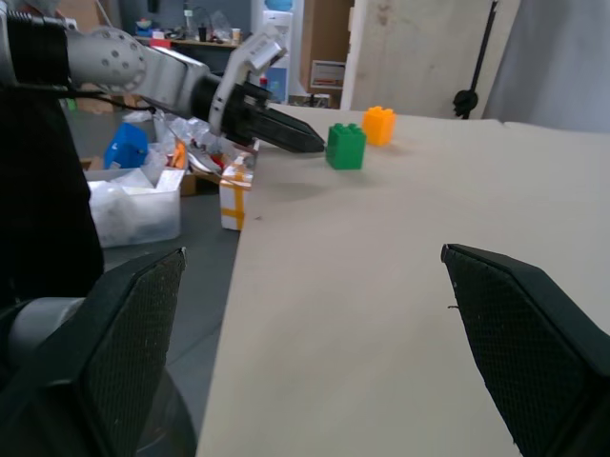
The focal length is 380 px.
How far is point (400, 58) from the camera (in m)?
1.06
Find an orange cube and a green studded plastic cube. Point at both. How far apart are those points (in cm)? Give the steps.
Orange cube: at (377, 124), depth ~ 47.7 cm
Green studded plastic cube: at (346, 147), depth ~ 38.7 cm
Gap in the image plane ~ 7.1 cm
Depth gap = 47.7 - 38.7 = 9.0 cm
Distance = sqrt(gap in the image plane**2 + depth gap**2) = sqrt(7.1**2 + 9.0**2) = 11.5 cm
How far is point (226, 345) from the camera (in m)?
0.19
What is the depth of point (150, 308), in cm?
7.8
